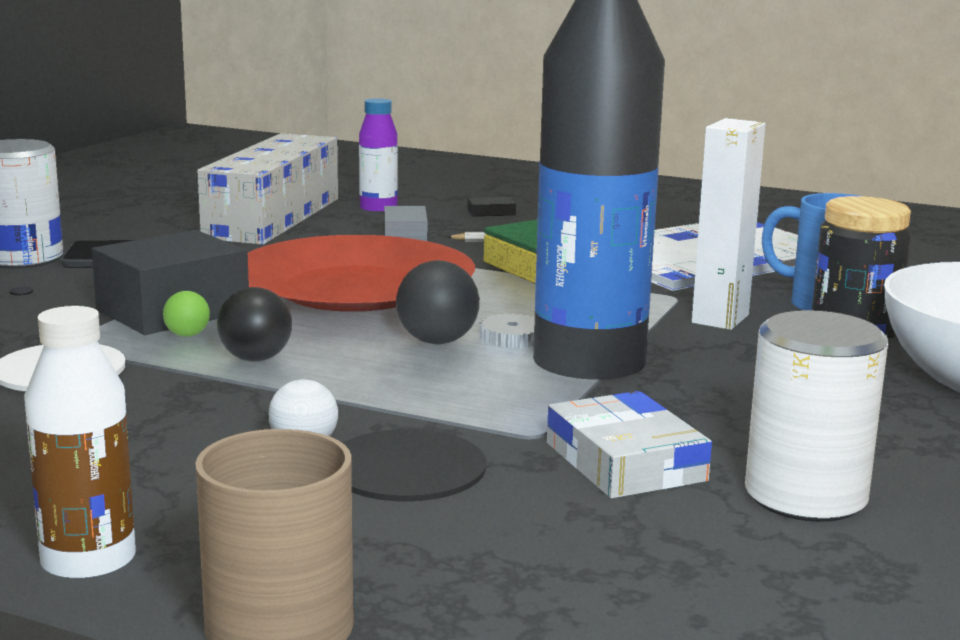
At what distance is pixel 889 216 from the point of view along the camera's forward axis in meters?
1.057

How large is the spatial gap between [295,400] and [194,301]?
0.787 feet

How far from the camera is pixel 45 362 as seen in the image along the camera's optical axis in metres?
0.686

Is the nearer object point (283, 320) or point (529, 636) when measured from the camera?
point (529, 636)

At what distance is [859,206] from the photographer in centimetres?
108.1

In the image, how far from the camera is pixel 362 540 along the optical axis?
2.484ft

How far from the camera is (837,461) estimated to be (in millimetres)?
774

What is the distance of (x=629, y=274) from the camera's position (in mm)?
979

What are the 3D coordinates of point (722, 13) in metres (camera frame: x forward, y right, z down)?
(3.660, 0.665, -0.841)

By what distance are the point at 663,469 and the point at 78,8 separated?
4.034 feet

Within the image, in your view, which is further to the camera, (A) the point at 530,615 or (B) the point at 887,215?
(B) the point at 887,215

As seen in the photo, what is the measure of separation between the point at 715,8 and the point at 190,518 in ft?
10.356

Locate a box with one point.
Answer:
[268,187]

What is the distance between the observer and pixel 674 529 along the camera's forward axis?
2.550 ft

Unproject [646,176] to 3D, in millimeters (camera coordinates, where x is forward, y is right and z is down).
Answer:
(963, 120, -104)

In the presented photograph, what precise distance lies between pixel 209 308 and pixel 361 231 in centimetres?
32.6

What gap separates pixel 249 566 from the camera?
620mm

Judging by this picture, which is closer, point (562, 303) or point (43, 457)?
point (43, 457)
